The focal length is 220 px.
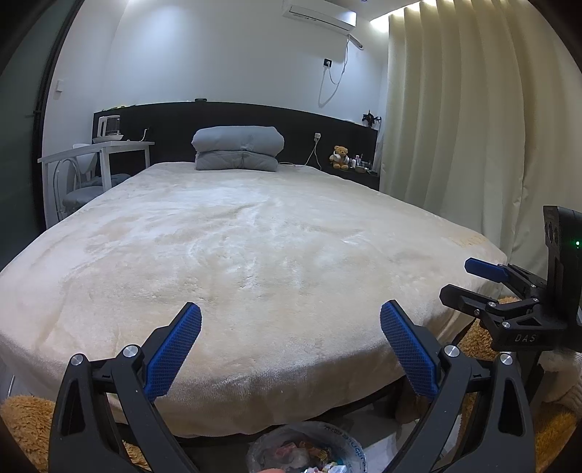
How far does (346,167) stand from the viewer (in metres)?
2.212

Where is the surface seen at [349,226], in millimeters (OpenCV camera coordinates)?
(145, -41, 553)

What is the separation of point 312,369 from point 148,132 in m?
2.178

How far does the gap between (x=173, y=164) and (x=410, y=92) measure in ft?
7.314

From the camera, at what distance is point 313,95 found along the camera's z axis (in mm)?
1961

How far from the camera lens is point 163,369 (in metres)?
0.067

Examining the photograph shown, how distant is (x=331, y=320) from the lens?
275mm

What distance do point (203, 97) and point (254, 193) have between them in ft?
5.240

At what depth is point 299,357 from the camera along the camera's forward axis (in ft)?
0.754

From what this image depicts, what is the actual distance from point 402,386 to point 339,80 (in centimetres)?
265.0

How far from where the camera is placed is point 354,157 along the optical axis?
2.328 meters

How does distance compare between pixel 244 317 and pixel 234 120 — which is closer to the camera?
pixel 244 317

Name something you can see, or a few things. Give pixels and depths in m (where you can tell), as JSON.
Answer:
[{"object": "folded grey quilt", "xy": [238, 147], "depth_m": 1.493}, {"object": "cream fleece cover", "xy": [255, 255], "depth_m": 0.366}, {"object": "clear bag", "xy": [307, 449]}]

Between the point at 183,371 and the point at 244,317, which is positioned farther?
the point at 244,317

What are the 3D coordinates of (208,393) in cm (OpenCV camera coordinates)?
(-8.8, 15.7, 18.4)

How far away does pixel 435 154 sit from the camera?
1.446m

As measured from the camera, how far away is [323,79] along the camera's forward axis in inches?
75.05

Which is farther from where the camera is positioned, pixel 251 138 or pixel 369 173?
pixel 369 173
